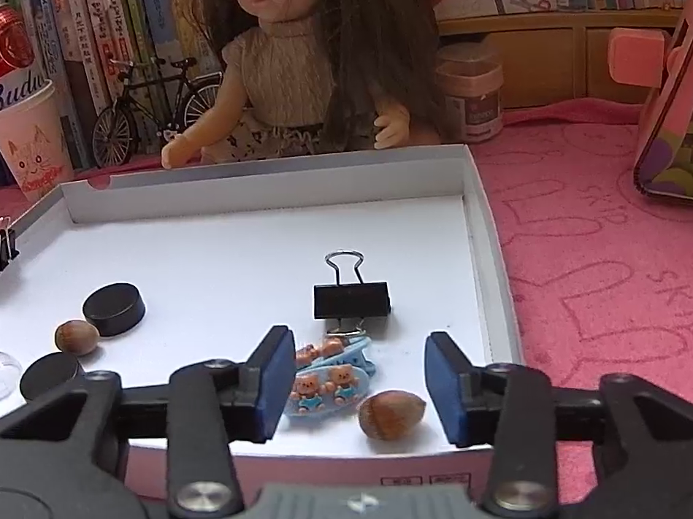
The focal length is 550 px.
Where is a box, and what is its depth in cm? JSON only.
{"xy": [263, 189], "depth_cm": 35.5}
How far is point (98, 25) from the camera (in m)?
0.472
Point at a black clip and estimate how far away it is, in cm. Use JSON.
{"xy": [351, 299], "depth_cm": 23.9}
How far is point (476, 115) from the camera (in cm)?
41.6
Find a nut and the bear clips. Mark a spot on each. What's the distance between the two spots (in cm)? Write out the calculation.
Nut: at (390, 414), depth ≈ 17.9 cm
Bear clips: at (332, 378), depth ≈ 20.1 cm
Offset across the image ≈ 2.2 cm
Depth offset = 20.1 - 17.9 = 2.2 cm
Straight-line distance = √(offset across the image² + depth offset²) = √(2.2² + 2.2²) = 3.1 cm
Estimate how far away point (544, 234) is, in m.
0.298
